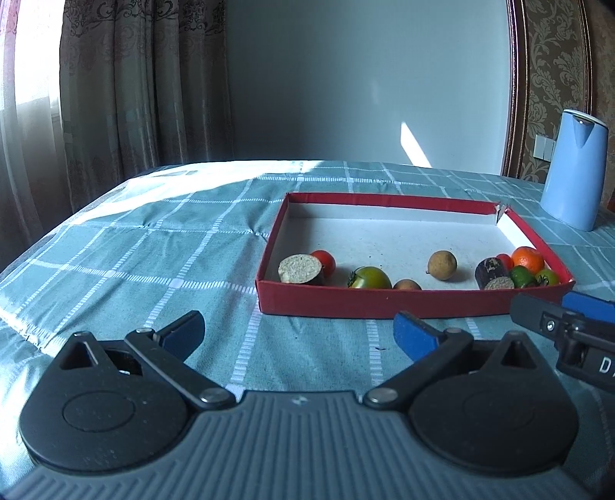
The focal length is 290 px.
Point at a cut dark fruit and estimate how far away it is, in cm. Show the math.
Location: (301, 269)
Endpoints: (278, 269), (322, 269)
Size in pixels = 322 - 278 = 44 px
True size ≈ 3.4 cm
Distance from the camera = focal length * true size / size in pixels = 290 * 3.4 / 44 = 22.4 cm
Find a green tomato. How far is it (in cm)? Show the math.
Location: (370, 277)
Endpoints: (349, 277), (388, 277)
Size in pixels = 388 - 349 = 39 px
True size ≈ 3.1 cm
Distance from the camera = focal length * true size / size in pixels = 290 * 3.1 / 39 = 23.1 cm
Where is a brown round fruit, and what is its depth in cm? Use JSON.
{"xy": [442, 265], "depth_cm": 24.1}
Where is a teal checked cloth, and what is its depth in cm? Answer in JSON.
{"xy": [135, 245], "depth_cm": 31.2}
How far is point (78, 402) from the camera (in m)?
0.045
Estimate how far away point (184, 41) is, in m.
0.881
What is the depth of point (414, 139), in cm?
100.8
